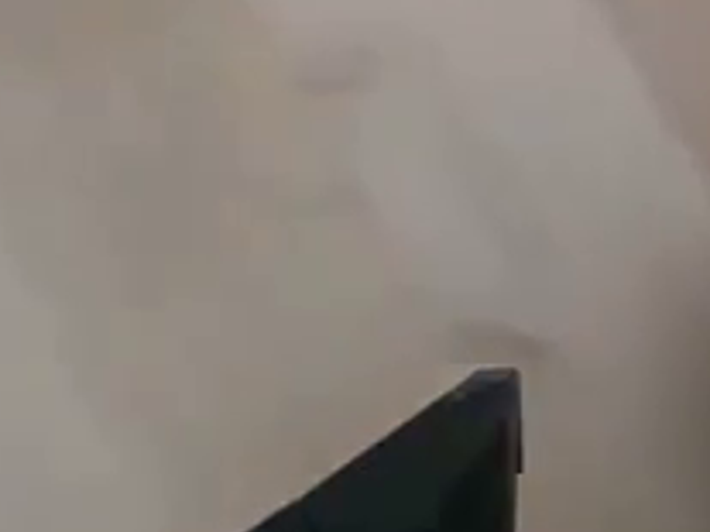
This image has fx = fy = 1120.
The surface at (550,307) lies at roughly 6.7 in from the camera.
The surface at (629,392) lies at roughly 6.6 in from the camera.
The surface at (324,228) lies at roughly 6.9 in from the camera.
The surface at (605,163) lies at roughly 6.8 in from the camera.
